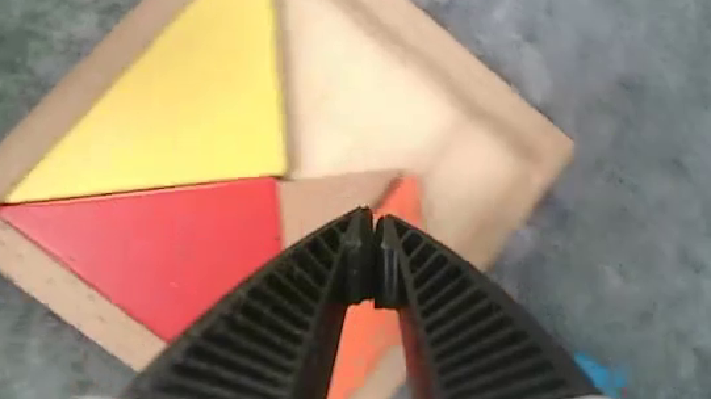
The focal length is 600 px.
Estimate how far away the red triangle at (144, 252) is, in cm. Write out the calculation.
Actual span: about 3.6 cm
Edge pixels: (138, 192), (153, 332)
Span in pixels = sqrt((153 - 138)^2 + (332 - 192)^2) = 141 px
Distance from the camera = focal length * actual span / span in pixels = 600 * 3.6 / 141 = 15.3 cm
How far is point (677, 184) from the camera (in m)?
0.197
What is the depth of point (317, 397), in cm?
9.6
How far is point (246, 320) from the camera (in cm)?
9.2
